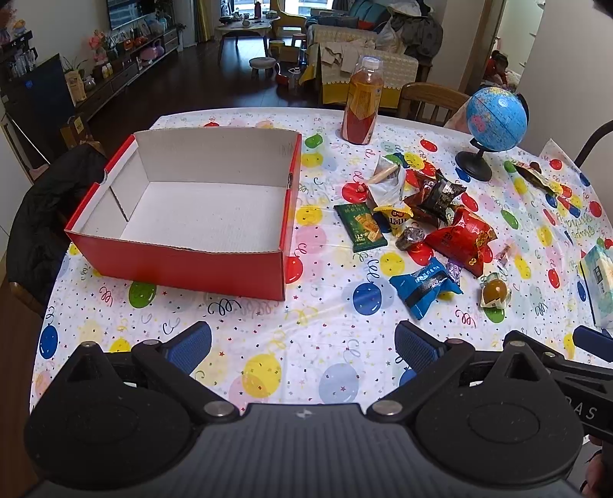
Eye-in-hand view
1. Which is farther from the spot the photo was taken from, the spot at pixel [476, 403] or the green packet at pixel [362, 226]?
The green packet at pixel [362, 226]
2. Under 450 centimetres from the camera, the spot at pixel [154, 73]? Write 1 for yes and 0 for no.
1
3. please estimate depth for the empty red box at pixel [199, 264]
28.3 centimetres
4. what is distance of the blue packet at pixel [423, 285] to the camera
33.5 centimetres
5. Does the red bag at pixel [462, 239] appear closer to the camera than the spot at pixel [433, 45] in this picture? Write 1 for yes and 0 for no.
1
